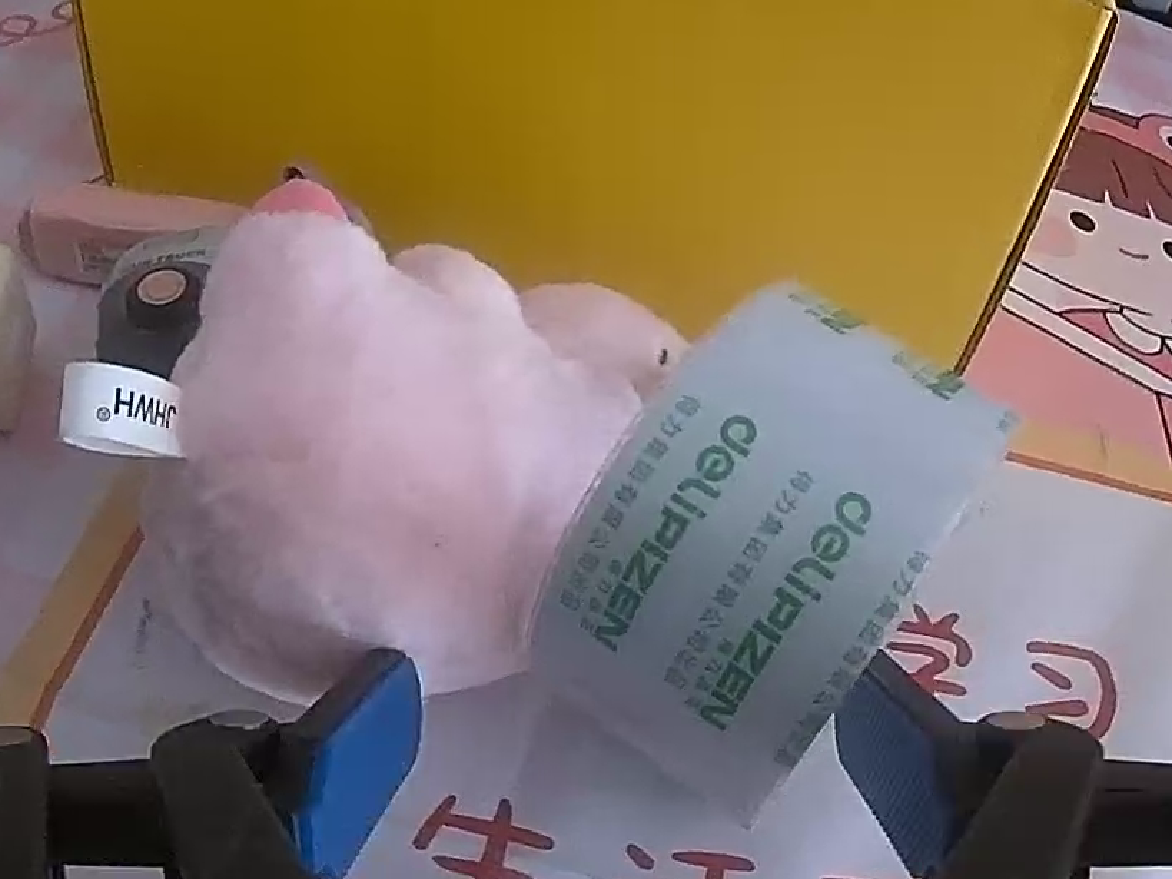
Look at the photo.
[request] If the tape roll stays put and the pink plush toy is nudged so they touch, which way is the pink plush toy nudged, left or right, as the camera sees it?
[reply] right
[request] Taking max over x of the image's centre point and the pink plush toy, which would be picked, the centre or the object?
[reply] the centre
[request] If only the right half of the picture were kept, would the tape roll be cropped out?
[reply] no
